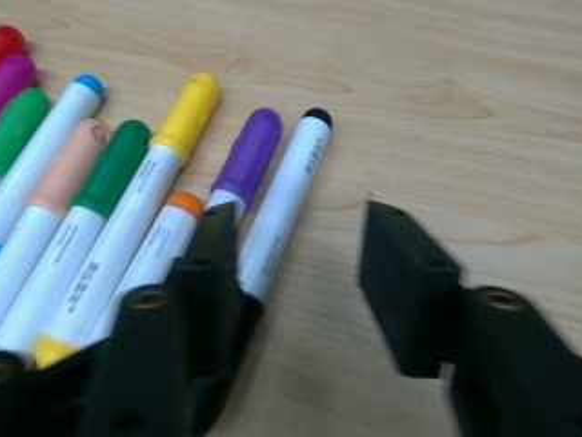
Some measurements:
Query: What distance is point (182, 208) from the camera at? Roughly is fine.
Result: 15 cm
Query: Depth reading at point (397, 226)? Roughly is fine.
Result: 9 cm
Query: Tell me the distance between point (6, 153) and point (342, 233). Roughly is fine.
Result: 14 cm
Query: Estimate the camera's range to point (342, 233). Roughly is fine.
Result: 16 cm
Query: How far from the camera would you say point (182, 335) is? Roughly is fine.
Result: 6 cm
